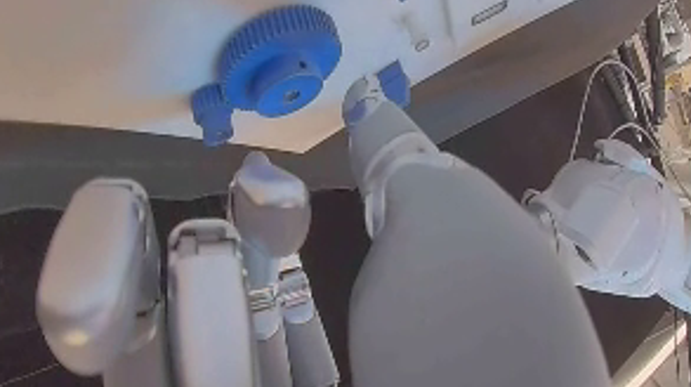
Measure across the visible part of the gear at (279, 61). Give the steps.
Actual size ≈ 5.7 cm
Edges: (221, 91), (335, 34)
Size in the image = √((335 - 221)² + (91 - 34)²) = 127 px
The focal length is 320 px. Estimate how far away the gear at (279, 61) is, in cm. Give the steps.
Depth = focal length × actual size / size in the image = 320 × 5.7 / 127 = 14.4 cm
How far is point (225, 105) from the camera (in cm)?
14.9
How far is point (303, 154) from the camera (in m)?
0.34
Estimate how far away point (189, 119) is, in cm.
17.1
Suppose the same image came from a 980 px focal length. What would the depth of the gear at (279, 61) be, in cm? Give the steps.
Depth = focal length × actual size / size in the image = 980 × 5.7 / 127 = 44.0 cm
